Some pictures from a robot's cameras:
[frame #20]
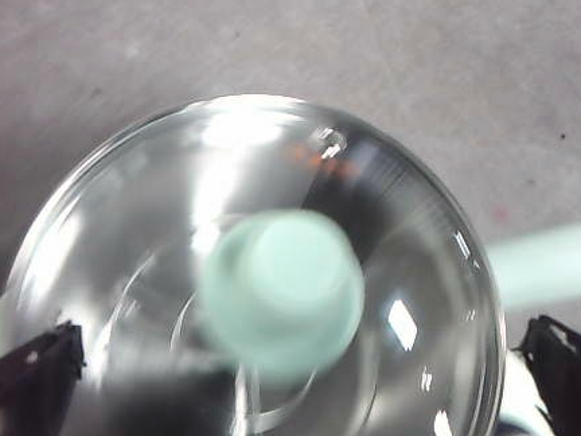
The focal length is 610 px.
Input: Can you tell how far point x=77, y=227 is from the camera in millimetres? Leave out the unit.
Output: 208
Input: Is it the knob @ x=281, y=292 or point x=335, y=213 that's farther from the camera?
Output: point x=335, y=213
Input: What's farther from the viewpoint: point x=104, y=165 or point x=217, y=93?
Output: point x=217, y=93
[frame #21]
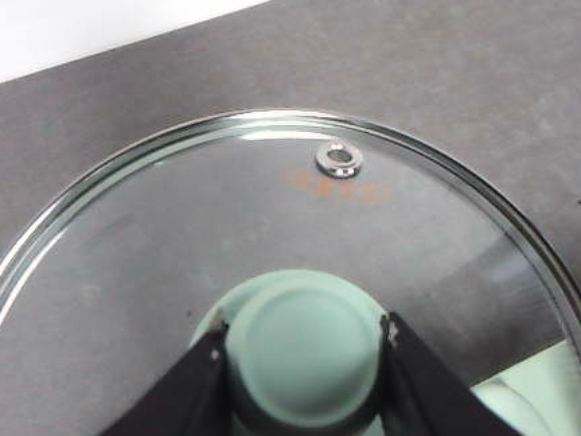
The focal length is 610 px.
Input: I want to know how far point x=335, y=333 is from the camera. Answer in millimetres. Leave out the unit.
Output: 107
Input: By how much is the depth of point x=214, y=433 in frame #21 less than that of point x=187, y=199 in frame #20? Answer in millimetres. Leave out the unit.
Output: 129
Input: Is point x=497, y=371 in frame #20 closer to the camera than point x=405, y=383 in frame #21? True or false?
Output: false
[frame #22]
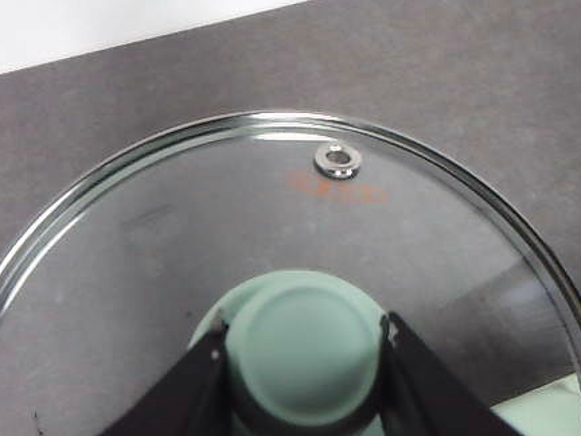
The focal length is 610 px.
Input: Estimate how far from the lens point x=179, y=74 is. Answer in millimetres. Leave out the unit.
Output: 508
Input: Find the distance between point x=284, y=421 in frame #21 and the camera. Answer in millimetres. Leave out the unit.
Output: 98
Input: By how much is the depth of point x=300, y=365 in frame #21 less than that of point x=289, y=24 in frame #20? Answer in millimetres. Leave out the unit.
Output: 328
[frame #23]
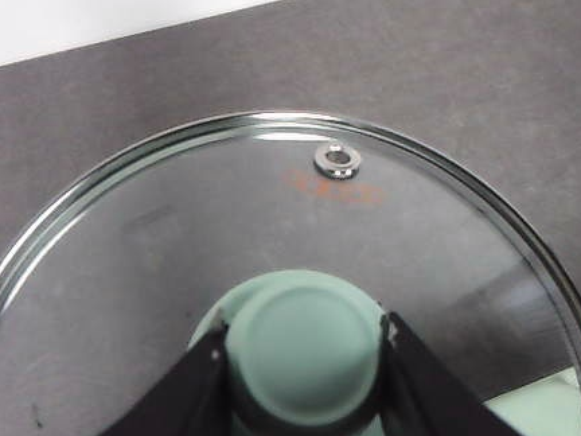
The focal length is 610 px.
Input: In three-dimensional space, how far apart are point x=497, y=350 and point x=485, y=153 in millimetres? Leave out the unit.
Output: 171
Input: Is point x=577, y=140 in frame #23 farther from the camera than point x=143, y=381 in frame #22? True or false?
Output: true
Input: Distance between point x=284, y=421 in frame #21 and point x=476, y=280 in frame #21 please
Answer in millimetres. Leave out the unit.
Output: 346
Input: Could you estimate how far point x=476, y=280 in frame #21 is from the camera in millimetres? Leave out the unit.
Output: 419
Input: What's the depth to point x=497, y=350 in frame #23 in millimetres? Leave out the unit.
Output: 379
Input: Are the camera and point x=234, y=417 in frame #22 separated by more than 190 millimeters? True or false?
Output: false
